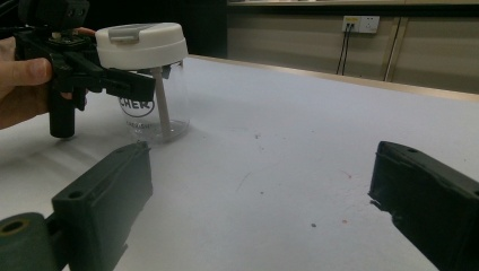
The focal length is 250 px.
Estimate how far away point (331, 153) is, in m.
0.241
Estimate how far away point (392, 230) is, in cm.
16.2
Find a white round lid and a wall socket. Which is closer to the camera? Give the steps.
White round lid: at (147, 45), depth ~ 21.2 cm
Wall socket: at (365, 24), depth ~ 124.8 cm
Comparison: 21.2 < 124.8
Closer: white round lid
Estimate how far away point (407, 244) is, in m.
0.153
